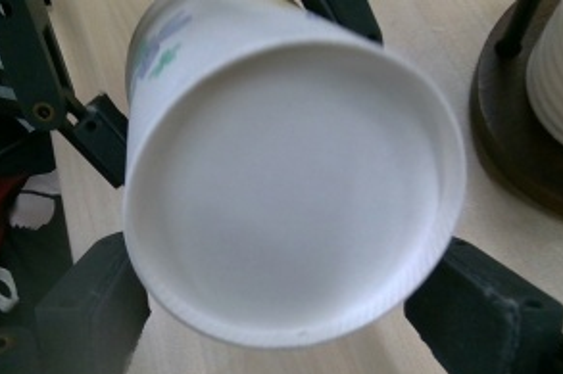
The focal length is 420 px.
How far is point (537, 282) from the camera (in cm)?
14.3
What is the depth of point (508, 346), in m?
0.064
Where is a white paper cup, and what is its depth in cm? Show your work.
Position in the image: (294, 187)
Edges: (127, 173), (464, 173)
Apparent size = 464 − 127 = 337 px
True size ≈ 5.2 cm
Distance from the camera = focal length × true size / apparent size = 420 × 5.2 / 337 = 6.5 cm
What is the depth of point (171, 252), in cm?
6.9
